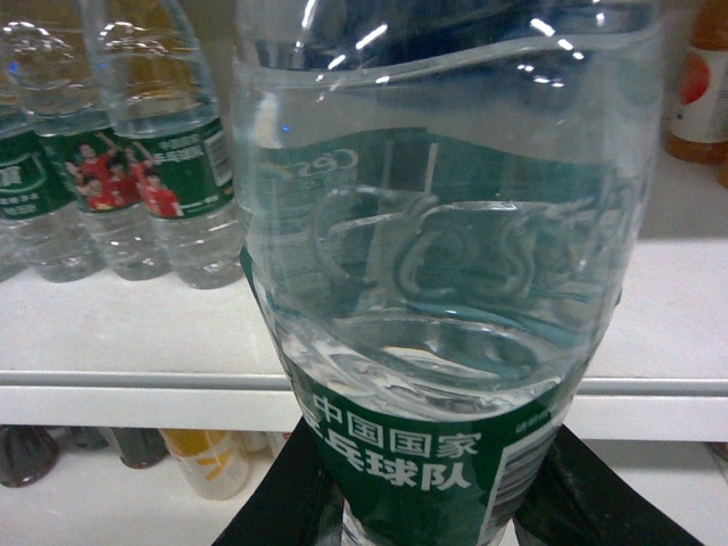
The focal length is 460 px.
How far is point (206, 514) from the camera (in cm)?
49.6
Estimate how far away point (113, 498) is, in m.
0.520
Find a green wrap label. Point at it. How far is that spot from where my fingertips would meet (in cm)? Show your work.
Where the fingertips would meet: pixel (410, 386), depth ~ 10.1 cm
Green wrap label: pixel (31, 188), depth ~ 30.5 cm
Ahead = object depth - fingertip depth = 30.5 - 10.1 = 20.4 cm
Right of the fingertips ~ -23.7 cm
Down from the fingertips ~ -8.8 cm
Straight-line distance = sqrt(ahead**2 + right**2 + down**2) = sqrt(20.4**2 + (-23.7)**2 + (-8.8)**2) = 32.5 cm
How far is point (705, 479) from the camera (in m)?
0.489
